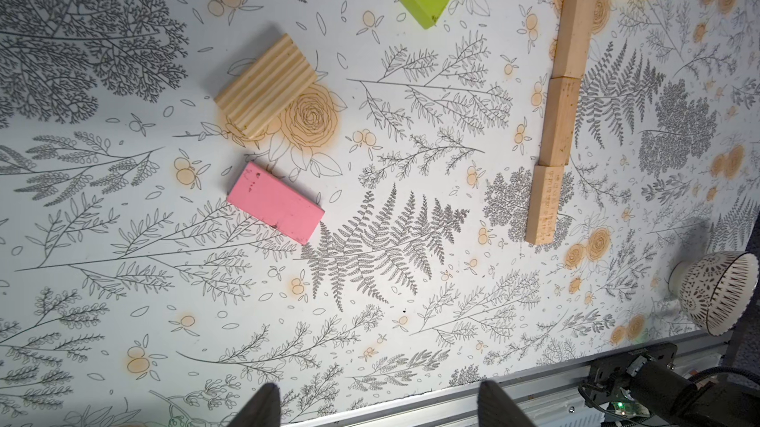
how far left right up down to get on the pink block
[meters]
Left by 0.068 m and up by 0.008 m

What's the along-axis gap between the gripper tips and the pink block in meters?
0.127 m

